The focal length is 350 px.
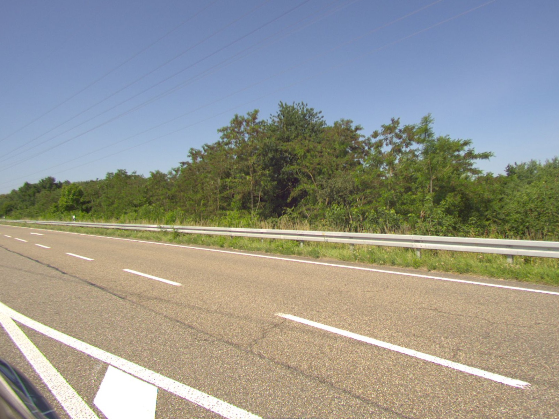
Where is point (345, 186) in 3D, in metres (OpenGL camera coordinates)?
(3.80, 1.27, -19.82)

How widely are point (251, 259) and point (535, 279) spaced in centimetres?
709

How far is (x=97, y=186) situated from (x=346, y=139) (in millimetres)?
41916

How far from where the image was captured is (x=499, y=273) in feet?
22.6

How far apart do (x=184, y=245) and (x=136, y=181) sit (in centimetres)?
3765

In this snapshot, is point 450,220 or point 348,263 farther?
point 450,220

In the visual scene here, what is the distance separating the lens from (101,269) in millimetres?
9577

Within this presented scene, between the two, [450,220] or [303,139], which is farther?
[303,139]

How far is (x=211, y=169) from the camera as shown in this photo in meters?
32.5

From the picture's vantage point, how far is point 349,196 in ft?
65.2

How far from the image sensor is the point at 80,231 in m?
28.2

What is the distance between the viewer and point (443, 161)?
47.9 ft

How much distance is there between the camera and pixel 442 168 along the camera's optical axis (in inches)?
664

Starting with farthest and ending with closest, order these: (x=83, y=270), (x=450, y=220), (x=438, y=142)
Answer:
(x=438, y=142) > (x=450, y=220) > (x=83, y=270)

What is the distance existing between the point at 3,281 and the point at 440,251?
10.1 meters

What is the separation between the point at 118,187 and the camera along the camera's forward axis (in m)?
50.6

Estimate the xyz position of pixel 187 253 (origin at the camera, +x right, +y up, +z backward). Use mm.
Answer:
(-3331, -1540, -12838)

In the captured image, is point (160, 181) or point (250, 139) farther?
point (160, 181)

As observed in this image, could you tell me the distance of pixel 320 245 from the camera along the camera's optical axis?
437 inches

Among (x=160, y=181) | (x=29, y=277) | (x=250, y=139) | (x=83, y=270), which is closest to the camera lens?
(x=29, y=277)

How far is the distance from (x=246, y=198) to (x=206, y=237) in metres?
17.8

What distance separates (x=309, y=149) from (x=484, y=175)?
13.1m

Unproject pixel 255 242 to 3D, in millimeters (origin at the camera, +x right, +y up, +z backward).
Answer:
(-903, -1216, -13241)
